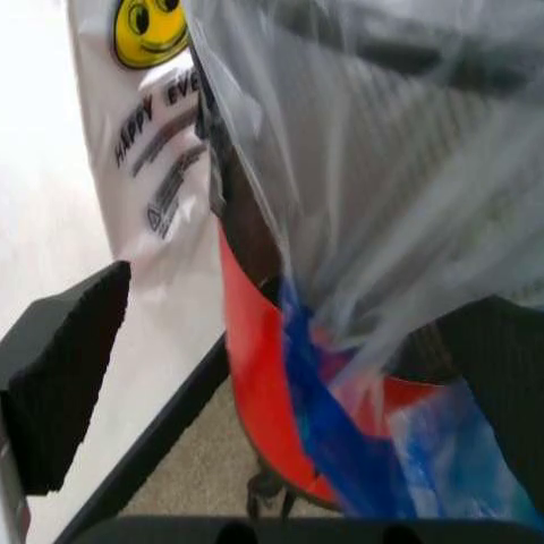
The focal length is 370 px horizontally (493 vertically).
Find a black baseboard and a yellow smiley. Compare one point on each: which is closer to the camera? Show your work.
Black baseboard: pixel (155, 442), depth: about 50.0 cm
Yellow smiley: pixel (150, 27), depth: about 35.4 cm
Comparison: 35.4 < 50.0
Closer: yellow smiley
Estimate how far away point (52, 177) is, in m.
0.342
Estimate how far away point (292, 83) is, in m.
0.107
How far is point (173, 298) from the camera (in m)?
0.467
